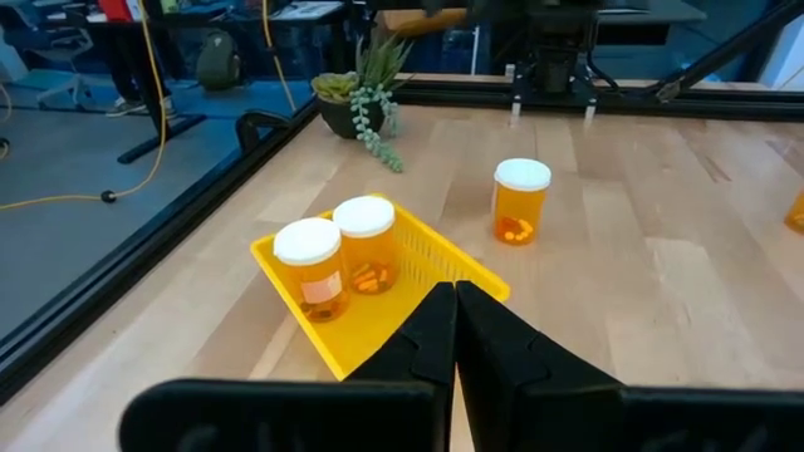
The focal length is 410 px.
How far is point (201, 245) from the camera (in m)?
0.386
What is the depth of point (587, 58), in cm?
58.1
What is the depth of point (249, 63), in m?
3.405
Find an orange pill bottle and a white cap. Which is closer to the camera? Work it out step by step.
Orange pill bottle: pixel (523, 175), depth ≈ 34.1 cm
White cap: pixel (364, 214), depth ≈ 29.9 cm
Compare the depths: 29.9 < 34.1
Closer: white cap
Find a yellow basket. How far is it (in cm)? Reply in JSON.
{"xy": [347, 338], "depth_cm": 29.1}
